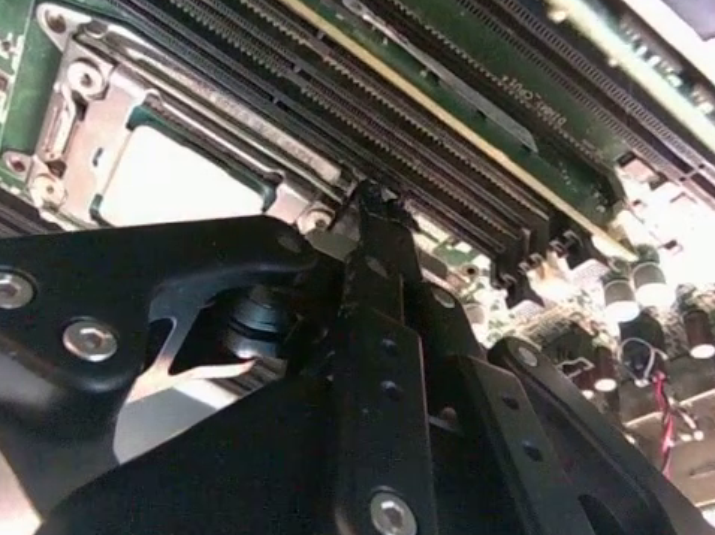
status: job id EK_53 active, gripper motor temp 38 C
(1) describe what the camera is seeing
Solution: A black jointed gripper with silver screws is reaching over a green circuit board that has a metal-framed processor socket, rows of long dark slots and some capacitors.
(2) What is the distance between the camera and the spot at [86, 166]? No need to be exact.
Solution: Roughly 161 mm
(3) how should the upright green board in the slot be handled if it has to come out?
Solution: Release any end latches first, then hold it by the edges and pull it straight up.
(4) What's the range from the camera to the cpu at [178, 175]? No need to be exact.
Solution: Roughly 156 mm
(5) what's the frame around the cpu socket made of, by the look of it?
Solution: Shiny silver metal
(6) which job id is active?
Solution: The active job id is EK_53.
